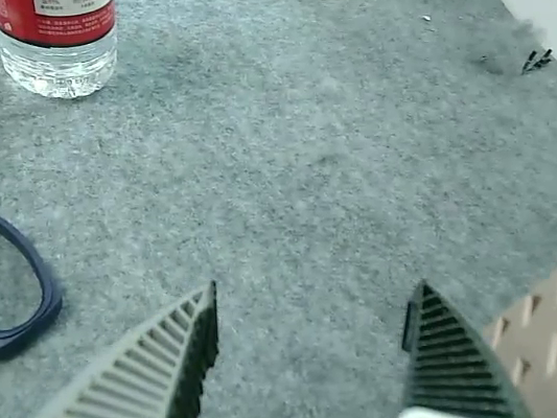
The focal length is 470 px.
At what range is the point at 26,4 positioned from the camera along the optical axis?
0.245 metres

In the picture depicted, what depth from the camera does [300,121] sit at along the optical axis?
1.002ft

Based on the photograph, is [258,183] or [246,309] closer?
[246,309]

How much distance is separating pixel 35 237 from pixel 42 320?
4.6cm

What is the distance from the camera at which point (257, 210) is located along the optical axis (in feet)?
0.834

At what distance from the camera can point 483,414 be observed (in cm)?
8.3

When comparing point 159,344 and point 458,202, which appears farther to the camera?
point 458,202

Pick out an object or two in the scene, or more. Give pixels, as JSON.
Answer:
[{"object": "water bottle", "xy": [56, 24]}]

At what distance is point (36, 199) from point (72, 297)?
59mm

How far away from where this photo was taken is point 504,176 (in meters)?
0.317

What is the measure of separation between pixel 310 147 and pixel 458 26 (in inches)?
9.11

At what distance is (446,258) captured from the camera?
26.5cm

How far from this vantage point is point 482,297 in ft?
0.832

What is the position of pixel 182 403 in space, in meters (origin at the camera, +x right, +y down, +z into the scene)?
(-0.019, 0.039, 0.093)

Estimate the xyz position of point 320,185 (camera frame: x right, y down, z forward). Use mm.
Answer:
(24, -14, 275)

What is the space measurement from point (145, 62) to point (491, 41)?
11.91 inches

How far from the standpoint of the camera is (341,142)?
30.2 cm

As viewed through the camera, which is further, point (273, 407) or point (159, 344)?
point (273, 407)
